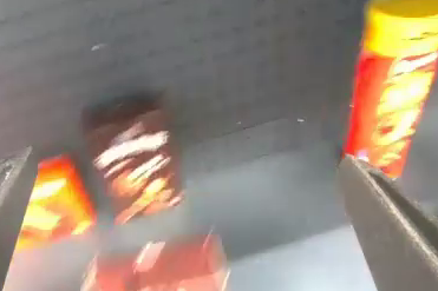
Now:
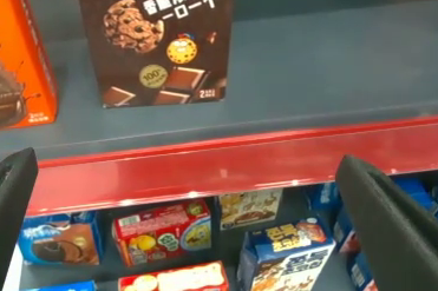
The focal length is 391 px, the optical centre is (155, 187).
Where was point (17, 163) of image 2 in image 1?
on the gripper
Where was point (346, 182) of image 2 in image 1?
on the gripper
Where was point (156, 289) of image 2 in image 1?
out of view
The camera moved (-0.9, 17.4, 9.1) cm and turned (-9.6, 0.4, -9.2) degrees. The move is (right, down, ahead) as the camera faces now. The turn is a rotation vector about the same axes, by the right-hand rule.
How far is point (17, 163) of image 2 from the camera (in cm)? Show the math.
In image 1: it moves with the camera, so can't triangulate
Depth ~ 11.5 cm
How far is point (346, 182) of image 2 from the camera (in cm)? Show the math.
In image 1: it moves with the camera, so can't triangulate
Depth ~ 12.1 cm
